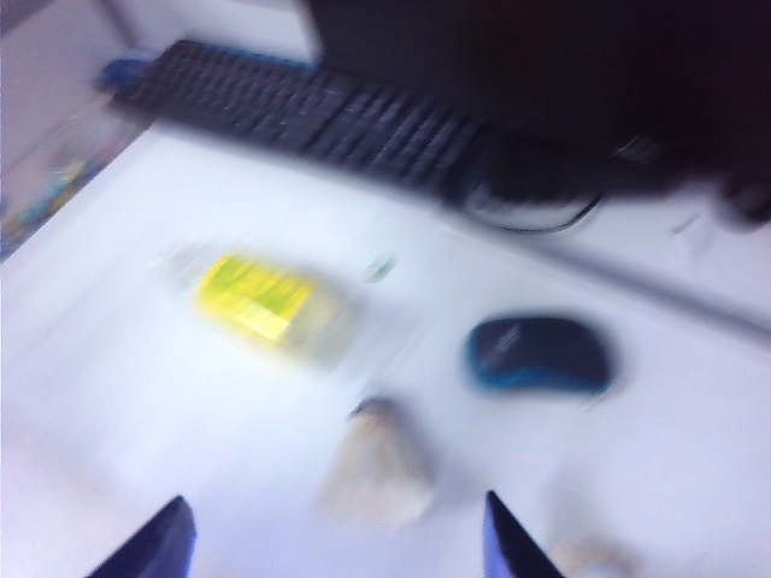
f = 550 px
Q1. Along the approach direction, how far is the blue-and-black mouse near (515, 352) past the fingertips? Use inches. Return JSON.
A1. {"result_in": 8.4}

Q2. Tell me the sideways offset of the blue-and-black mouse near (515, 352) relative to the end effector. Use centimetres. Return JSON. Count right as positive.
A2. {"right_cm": 8.2}

